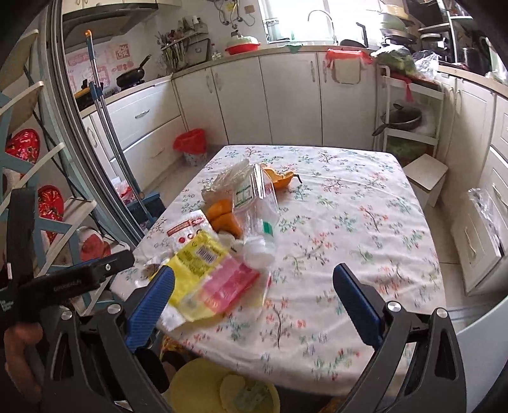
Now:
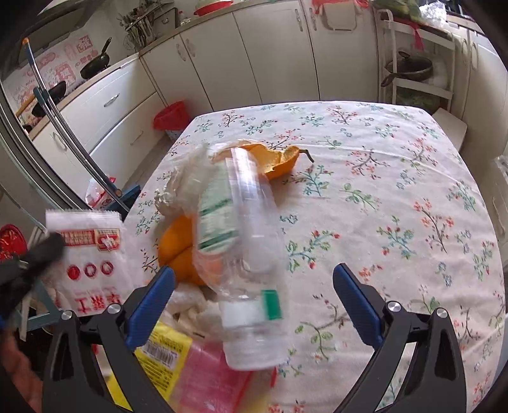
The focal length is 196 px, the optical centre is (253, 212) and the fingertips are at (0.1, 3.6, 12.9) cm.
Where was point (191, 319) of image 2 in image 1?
[227, 245]
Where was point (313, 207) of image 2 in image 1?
[298, 205]
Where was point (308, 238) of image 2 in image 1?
[293, 218]
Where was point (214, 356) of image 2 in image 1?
[238, 262]
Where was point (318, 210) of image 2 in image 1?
[300, 206]
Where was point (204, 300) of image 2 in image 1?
[234, 239]
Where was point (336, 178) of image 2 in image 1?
[314, 192]
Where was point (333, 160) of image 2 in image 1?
[314, 183]
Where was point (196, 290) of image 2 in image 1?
[230, 234]
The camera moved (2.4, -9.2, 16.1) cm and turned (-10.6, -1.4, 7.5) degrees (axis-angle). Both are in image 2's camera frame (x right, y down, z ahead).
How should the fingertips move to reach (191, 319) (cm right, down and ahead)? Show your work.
Same point in image 1: (227, 245)
Lens distortion: too large to triangulate
Depth by eye ≈ 16.1 cm
Right of the camera ≈ -5.9 cm
Down from the camera ≈ 10.2 cm
From the fingertips = (right, down, depth) − fingertips = (-5.9, 10.2, 16.1) − (0.1, 3.6, 12.9) = (-6.0, 6.6, 3.2) cm
Between the fingers? no
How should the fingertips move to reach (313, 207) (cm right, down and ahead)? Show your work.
Same point in image 1: (298, 205)
Lens distortion: small
Corrected for the turn = (298, 205) rotated by (10.6, 1.4, -7.5) degrees = (301, 162)
Disparity in y = 162 − 207 = -45 px
Pixels from centre = 162 − 212 = -50 px
Depth = (focal length × move down − pixels from centre × move ahead) ÷ disparity = (196 × (-9.2) − (-50) × 16.1) ÷ (-45) = (-1803.2 − (-805)) ÷ (-45) = -998.2 ÷ (-45) = 22.2 cm
Right of the camera ≈ 7.0 cm
Down from the camera ≈ -0.6 cm
From the fingertips = (right, down, depth) − fingertips = (7.0, -0.6, 22.2) − (0.1, 3.6, 12.9) = (6.9, -4.2, 9.3) cm
Between the fingers? no
